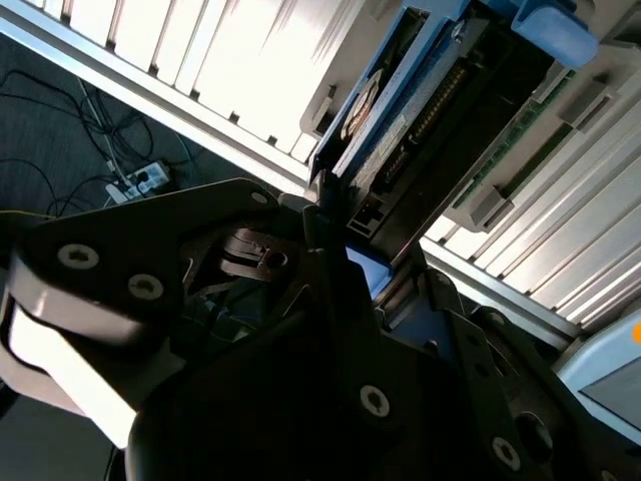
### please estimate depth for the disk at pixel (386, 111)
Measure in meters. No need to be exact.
0.14 meters

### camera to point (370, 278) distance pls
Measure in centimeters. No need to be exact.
13 centimeters

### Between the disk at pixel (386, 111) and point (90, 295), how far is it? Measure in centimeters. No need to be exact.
11 centimeters

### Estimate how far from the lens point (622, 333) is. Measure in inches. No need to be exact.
16 inches

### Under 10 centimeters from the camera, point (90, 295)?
yes

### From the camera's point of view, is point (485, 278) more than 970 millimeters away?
no

